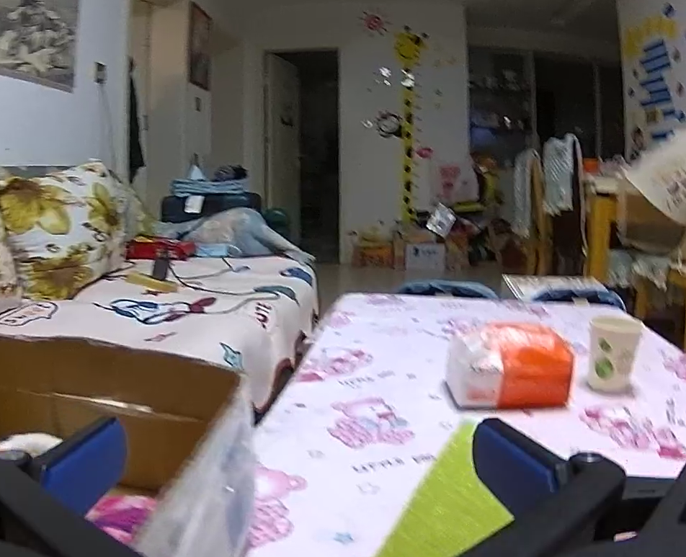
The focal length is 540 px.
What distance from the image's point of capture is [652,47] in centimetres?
228.9

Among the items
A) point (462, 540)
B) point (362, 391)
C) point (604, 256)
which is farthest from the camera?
point (604, 256)

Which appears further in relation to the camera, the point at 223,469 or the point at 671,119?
the point at 671,119

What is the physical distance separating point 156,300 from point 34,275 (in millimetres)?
287

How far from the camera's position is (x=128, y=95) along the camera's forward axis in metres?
1.95

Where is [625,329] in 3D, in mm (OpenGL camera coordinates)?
(273, -46, -468)

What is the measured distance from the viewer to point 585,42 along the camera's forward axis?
3.83 metres

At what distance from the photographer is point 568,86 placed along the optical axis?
408.6 cm

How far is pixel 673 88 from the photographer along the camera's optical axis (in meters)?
2.14

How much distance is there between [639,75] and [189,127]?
2.46 metres

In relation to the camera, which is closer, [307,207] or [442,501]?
[442,501]

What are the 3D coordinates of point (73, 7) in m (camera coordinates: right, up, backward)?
(-0.876, 0.917, -1.473)

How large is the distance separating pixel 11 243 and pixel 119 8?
1269 millimetres

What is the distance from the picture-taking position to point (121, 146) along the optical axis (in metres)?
1.94

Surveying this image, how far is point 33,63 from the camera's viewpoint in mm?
1310

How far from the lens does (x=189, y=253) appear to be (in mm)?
1644

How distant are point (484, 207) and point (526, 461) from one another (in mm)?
3748
